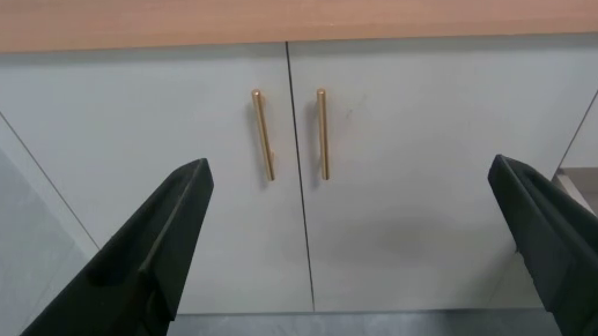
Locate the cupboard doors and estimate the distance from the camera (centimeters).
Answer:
(419, 227), 64.5 centimeters

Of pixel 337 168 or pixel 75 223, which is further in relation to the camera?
pixel 75 223

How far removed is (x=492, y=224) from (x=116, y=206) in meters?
0.64

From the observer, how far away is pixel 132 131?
0.53m

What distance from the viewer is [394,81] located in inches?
18.02

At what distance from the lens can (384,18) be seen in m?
0.41

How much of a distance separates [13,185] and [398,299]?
2.398 feet

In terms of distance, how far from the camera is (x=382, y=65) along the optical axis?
444mm

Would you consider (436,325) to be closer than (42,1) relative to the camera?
No

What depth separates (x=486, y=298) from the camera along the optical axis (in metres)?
0.81

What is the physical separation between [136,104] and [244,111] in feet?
0.44

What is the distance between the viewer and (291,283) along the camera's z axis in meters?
0.77

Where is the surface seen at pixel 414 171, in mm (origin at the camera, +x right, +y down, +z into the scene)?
(175, 5, 556)

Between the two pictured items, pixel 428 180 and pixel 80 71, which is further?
pixel 428 180

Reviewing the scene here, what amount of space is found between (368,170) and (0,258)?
545mm

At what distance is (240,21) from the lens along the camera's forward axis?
1.368 feet

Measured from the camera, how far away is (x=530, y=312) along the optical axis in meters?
0.91

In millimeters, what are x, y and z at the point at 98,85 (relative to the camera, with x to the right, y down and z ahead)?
(-244, -100, 479)
